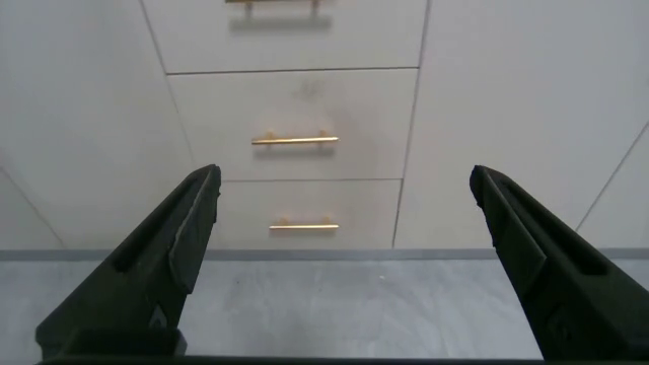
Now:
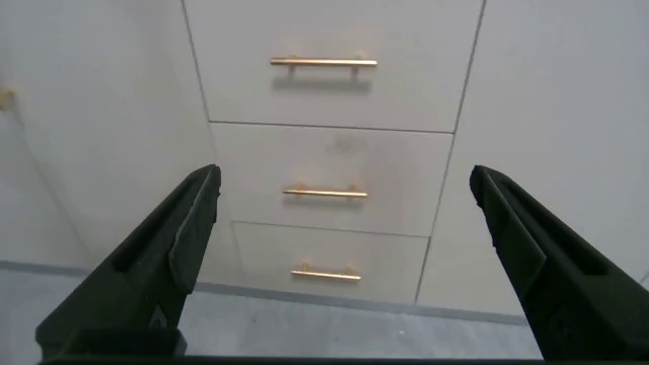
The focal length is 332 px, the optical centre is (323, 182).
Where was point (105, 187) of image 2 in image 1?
[63, 157]
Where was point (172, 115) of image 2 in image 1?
[126, 69]
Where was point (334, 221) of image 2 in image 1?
[307, 171]
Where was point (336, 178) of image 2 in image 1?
[305, 126]
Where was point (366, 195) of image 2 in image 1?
[337, 139]
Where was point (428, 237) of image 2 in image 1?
[400, 179]
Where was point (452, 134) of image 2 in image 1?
[417, 68]
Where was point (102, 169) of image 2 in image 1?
[57, 138]
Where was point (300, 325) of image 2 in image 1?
[284, 281]
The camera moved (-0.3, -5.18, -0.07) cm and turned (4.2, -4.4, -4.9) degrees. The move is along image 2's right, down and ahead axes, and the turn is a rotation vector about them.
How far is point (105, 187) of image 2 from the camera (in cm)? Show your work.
In image 1: (63, 157)
Lens distortion: small
With the camera's turn undone = (63, 157) rotated by (-4.2, 4.4, 4.9) degrees = (105, 162)
Parallax in y = 162 - 187 = -25 px
Pixels from centre = 162 - 182 = -20 px
Depth = (focal length * move down - pixels from centre * move ahead) / parallax = (332 * (-5.18) - (-20) * (-0.07)) / (-25) = (-1719.76 - 1.4) / (-25) = -1721.16 / (-25) = 68.8 cm
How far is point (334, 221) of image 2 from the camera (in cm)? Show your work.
In image 1: (307, 171)
Lens distortion: small
With the camera's turn undone = (307, 171) rotated by (-4.2, 4.4, 4.9) degrees = (332, 195)
Parallax in y = 195 - 221 = -26 px
Pixels from centre = 195 - 182 = 13 px
Depth = (focal length * move down - pixels from centre * move ahead) / parallax = (332 * (-5.18) - 13 * (-0.07)) / (-26) = (-1719.76 - (-0.91)) / (-26) = -1718.85 / (-26) = 66.1 cm
